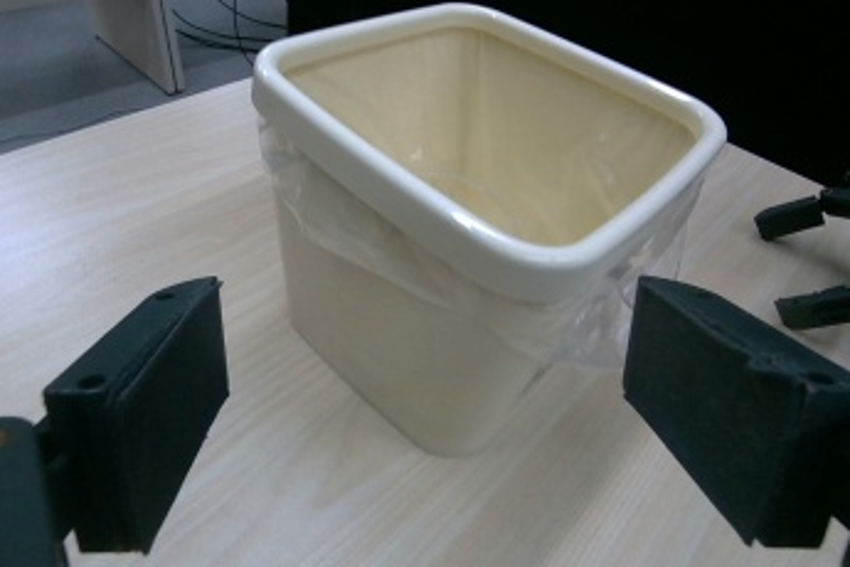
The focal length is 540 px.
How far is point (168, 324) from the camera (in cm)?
8.0
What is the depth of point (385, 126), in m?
0.299
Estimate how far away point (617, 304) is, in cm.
21.6
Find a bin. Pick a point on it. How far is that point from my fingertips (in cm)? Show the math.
Where the fingertips would meet: pixel (432, 307), depth ~ 11.4 cm
Bin: pixel (486, 161), depth ~ 33.4 cm
Forward = object depth - fingertip depth = 33.4 - 11.4 = 22.0 cm
Right of the fingertips ~ 5.3 cm
Down from the fingertips ~ -7.6 cm
Distance = sqrt(forward**2 + right**2 + down**2) = sqrt(22.0**2 + 5.3**2 + (-7.6)**2) = 23.9 cm
